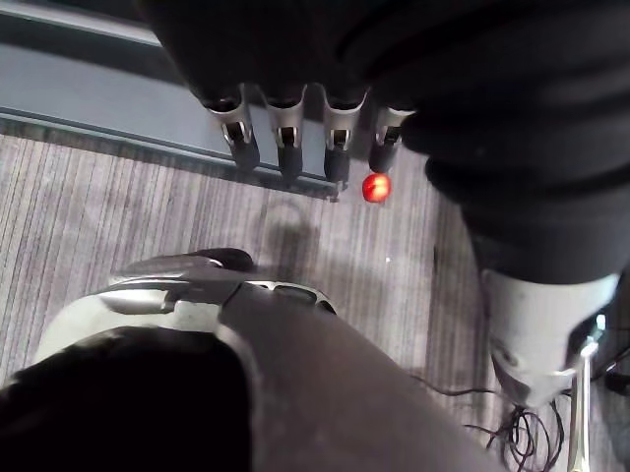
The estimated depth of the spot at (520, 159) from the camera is 58 mm.
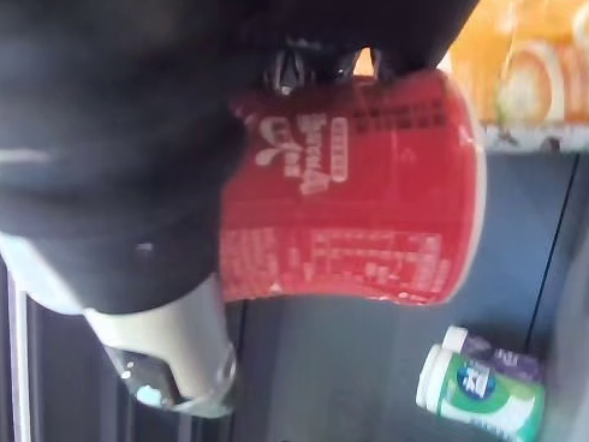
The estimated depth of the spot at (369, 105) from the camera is 78 mm.
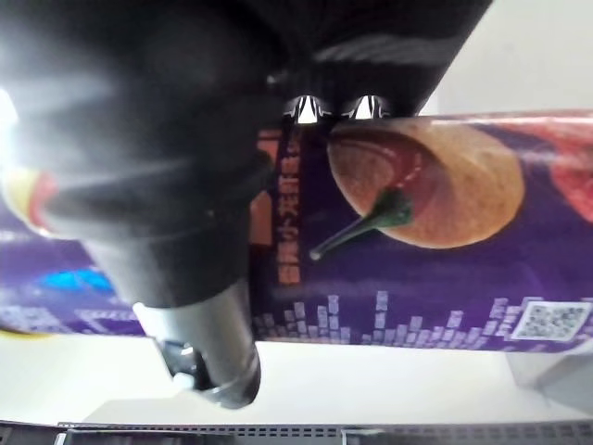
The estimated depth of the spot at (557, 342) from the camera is 76 mm.
